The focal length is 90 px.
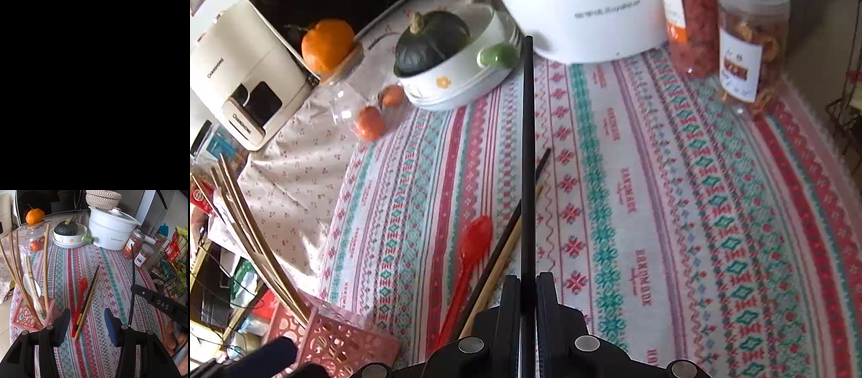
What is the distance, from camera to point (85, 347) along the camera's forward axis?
7.45 inches

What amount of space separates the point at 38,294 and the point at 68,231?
11.40 inches

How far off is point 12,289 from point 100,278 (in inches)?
24.50

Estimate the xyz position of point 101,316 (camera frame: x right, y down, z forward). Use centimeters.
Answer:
(2.2, 9.4, 24.5)

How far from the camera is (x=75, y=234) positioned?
335 mm

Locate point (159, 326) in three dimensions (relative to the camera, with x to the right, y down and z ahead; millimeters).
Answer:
(265, 162, 249)

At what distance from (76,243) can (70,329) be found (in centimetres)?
31.9

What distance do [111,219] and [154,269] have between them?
0.45m

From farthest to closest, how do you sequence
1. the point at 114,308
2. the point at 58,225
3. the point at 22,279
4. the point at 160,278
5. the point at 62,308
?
the point at 160,278 > the point at 58,225 > the point at 114,308 > the point at 62,308 > the point at 22,279

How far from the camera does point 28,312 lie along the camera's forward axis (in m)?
0.15

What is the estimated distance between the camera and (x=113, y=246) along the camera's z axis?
0.38 meters

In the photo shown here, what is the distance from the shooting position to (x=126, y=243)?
0.39m

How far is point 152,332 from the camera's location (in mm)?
64

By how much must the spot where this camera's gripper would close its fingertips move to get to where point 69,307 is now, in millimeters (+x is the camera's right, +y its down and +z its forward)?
(-62, 26, 113)

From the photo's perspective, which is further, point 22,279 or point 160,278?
point 160,278

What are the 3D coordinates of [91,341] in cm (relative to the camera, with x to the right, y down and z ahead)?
(-0.4, 15.2, 20.2)

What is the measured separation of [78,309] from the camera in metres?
0.24

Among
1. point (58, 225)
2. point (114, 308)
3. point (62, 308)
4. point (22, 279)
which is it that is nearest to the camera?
point (22, 279)

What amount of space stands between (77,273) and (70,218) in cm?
46.4

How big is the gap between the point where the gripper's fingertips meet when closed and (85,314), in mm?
122

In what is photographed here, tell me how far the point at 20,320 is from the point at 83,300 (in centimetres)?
18.5

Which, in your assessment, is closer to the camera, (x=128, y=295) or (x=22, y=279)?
(x=22, y=279)

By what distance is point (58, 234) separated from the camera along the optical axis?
0.31 metres

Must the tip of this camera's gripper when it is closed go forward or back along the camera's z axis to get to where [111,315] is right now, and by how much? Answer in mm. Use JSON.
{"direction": "back", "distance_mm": 29}

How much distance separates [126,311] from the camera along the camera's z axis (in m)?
0.27

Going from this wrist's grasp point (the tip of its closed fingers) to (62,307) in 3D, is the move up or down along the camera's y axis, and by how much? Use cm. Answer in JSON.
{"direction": "down", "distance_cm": 2.7}
